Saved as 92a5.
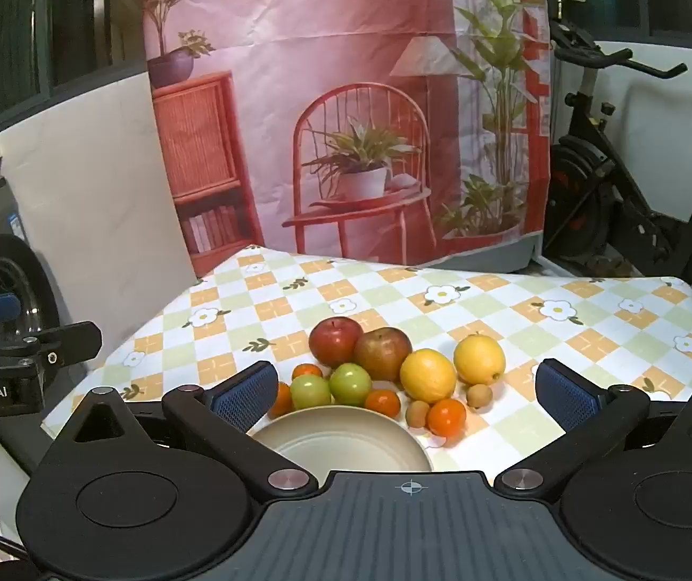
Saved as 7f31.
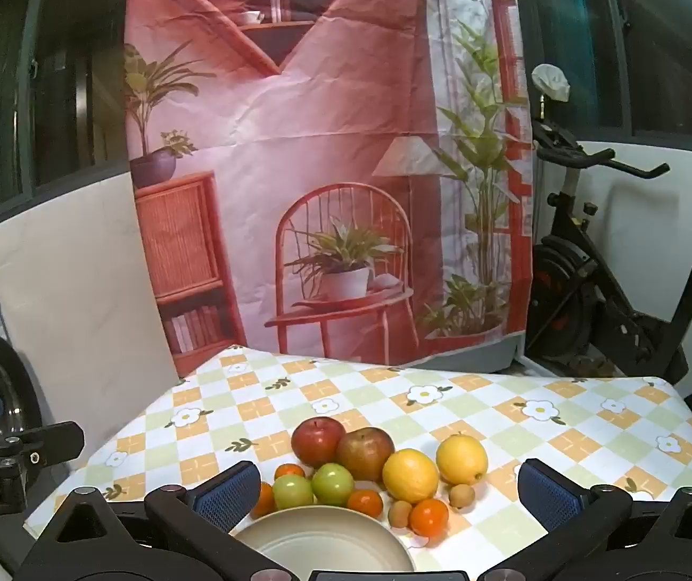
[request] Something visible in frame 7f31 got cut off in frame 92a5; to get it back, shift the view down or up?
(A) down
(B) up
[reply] B
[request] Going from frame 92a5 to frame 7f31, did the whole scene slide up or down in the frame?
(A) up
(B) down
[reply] B
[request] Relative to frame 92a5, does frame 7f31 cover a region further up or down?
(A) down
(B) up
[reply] B
